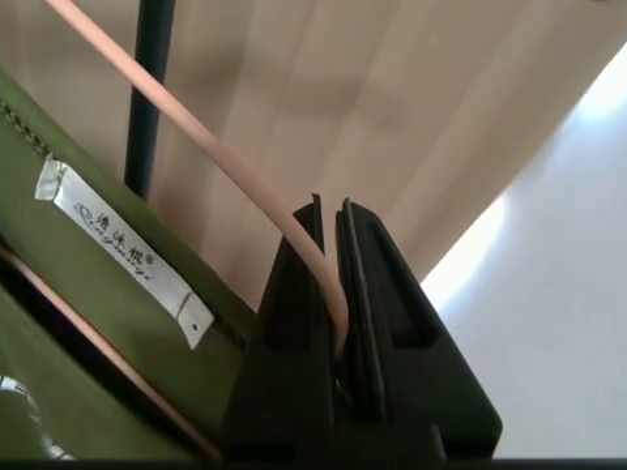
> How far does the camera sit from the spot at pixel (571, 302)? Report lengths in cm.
It's about 75.0cm away.
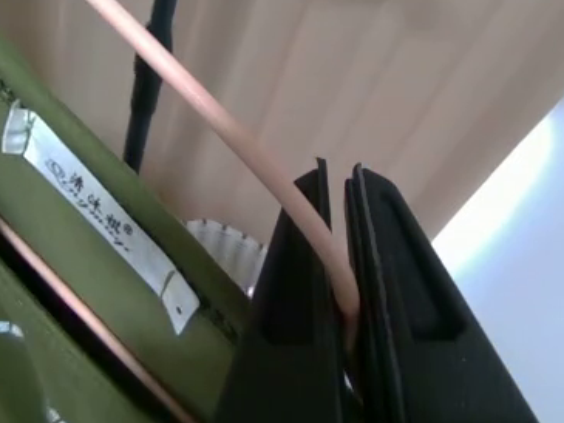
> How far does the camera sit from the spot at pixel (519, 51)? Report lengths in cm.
It's about 80.3cm away.
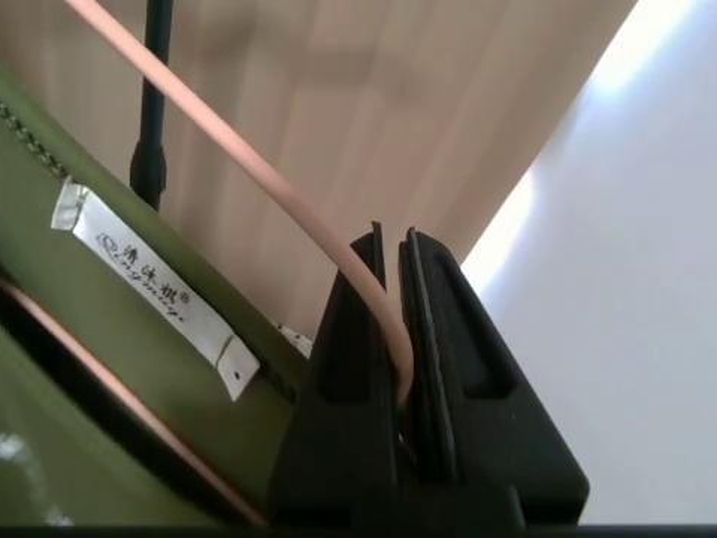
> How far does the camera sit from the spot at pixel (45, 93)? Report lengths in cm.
It's about 71.7cm away.
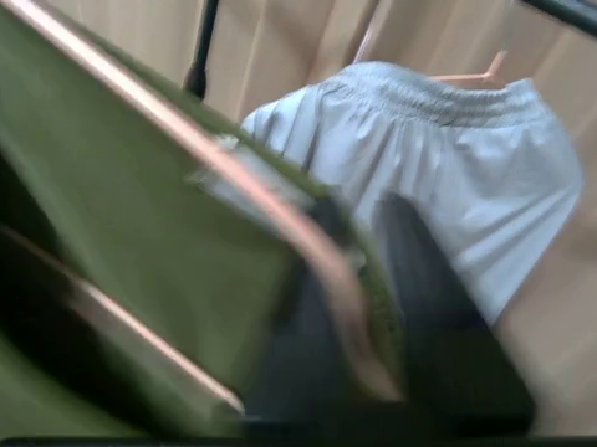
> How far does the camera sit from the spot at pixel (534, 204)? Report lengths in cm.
It's about 48.5cm away.
